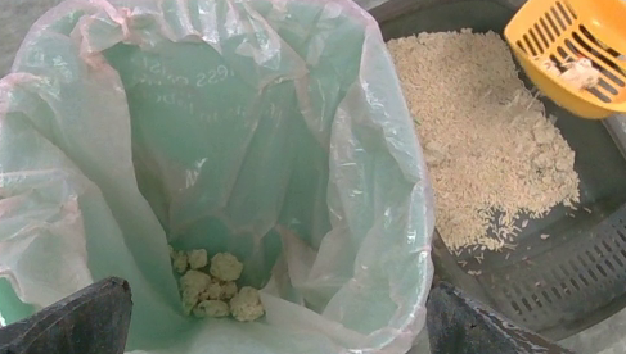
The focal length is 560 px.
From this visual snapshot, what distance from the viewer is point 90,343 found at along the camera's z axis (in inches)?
4.60

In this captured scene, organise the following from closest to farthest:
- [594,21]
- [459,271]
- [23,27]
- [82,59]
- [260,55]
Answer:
[82,59] → [260,55] → [594,21] → [459,271] → [23,27]

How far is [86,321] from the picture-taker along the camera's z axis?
0.115 m

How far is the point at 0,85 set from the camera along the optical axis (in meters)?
0.278

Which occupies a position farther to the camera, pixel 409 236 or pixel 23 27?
pixel 23 27

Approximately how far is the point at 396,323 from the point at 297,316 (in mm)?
108

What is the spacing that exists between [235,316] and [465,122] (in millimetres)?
314

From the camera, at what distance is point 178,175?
435 mm

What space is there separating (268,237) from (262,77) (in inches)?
6.86

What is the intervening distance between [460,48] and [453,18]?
0.129ft

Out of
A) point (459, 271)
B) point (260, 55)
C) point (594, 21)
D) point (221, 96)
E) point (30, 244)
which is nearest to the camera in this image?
point (30, 244)

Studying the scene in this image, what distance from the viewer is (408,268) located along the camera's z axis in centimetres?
27.4

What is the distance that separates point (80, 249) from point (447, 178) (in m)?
0.391

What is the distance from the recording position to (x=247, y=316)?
0.480m

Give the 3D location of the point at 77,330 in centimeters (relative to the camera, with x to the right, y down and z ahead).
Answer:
(-4.8, 3.1, 11.0)

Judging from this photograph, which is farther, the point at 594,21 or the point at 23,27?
the point at 23,27

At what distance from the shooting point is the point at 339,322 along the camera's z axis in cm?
31.4

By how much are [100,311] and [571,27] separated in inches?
16.63

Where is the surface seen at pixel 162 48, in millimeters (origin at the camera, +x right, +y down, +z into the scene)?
(-87, -74, 326)

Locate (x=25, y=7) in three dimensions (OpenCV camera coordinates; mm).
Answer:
(-319, -188, 618)

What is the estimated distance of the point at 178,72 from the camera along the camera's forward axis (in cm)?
34.7

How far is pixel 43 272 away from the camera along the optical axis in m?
0.260

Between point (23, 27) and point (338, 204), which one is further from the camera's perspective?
point (23, 27)
